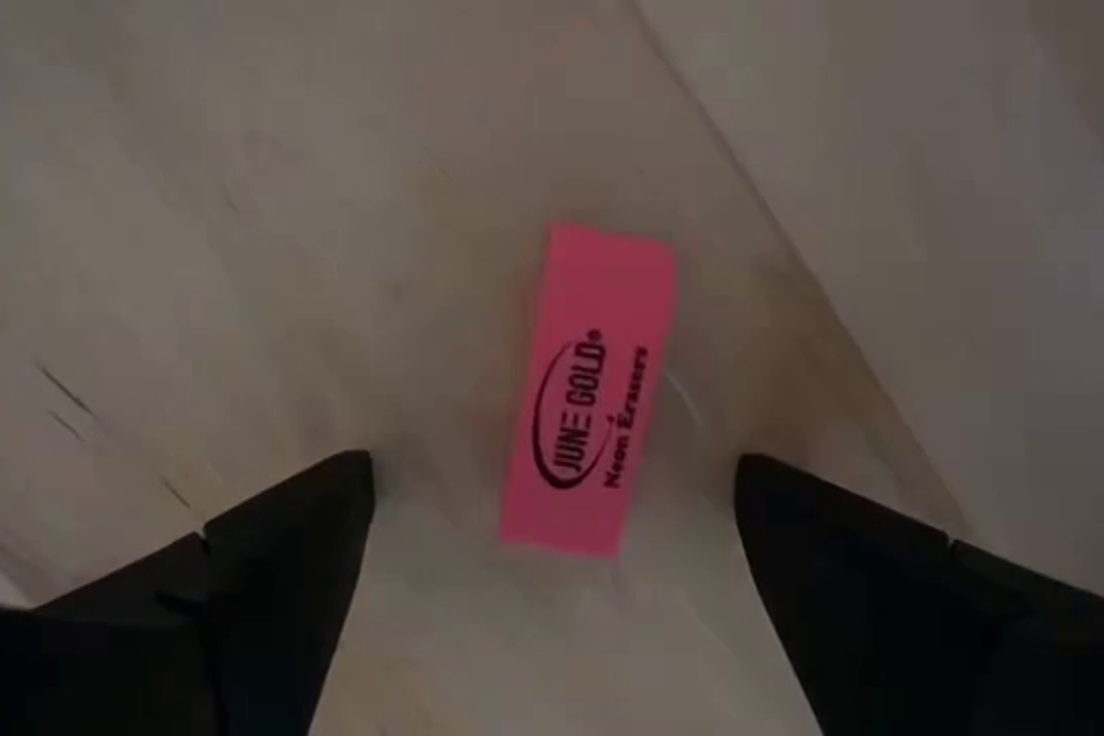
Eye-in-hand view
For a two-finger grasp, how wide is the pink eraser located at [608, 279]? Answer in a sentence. To fit around the pink eraser located at [608, 279], the fingers should spread 2.1 centimeters.
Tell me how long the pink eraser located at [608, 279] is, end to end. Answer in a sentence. The true length of the pink eraser located at [608, 279], not its pixel size, is 5.2 centimeters.
